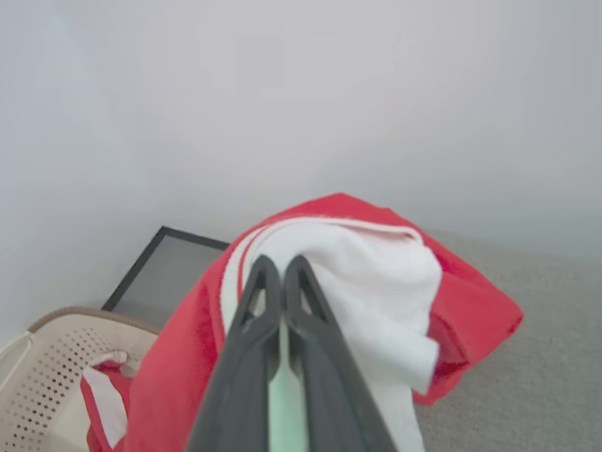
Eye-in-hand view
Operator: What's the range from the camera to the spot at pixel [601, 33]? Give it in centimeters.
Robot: Its depth is about 29.4 centimeters.
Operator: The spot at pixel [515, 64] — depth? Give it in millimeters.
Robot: The spot at pixel [515, 64] sits about 335 millimeters away.
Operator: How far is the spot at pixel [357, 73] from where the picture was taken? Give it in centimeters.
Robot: Roughly 40.0 centimeters.
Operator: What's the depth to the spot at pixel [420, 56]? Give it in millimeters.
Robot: It's about 360 millimeters away.
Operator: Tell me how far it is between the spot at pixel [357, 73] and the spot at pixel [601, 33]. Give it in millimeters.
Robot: I get 206 millimeters.
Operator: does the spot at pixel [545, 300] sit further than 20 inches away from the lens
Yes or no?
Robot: no
